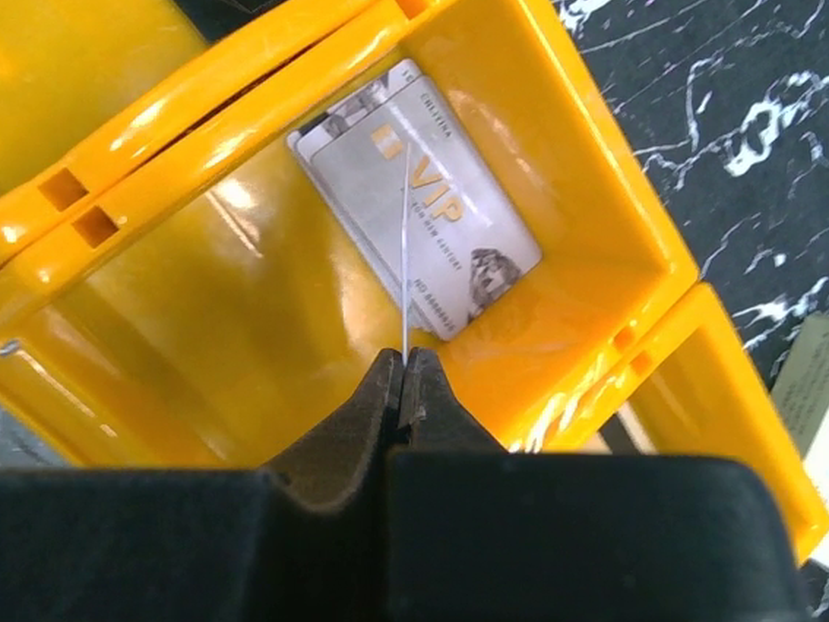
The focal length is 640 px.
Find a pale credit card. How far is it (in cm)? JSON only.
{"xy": [474, 250], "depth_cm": 24.4}
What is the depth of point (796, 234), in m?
0.317
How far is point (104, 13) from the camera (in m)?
0.193
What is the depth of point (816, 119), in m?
0.313
